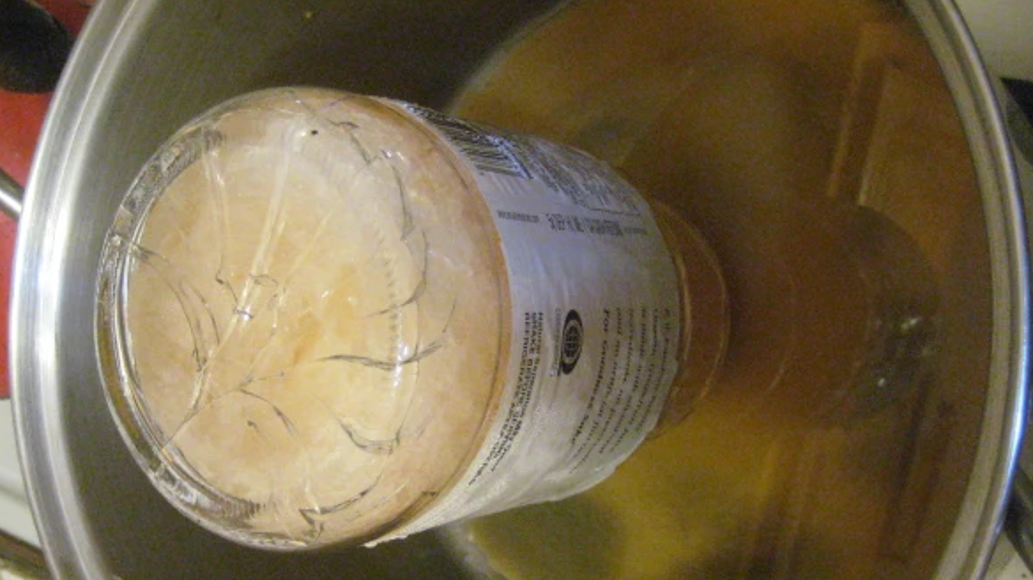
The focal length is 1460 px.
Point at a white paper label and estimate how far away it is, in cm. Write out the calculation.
Position in the image: (565, 320)
Opposite edges: (558, 497), (568, 151)
Span in pixels = sqrt((568 - 558)^2 + (497 - 151)^2) = 346 px
Real span: about 8.5 cm
Distance from the camera = focal length * real span / span in pixels = 1460 * 8.5 / 346 = 35.9 cm
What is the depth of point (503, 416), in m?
0.332
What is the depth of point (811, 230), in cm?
47.7
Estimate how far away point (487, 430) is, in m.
0.331
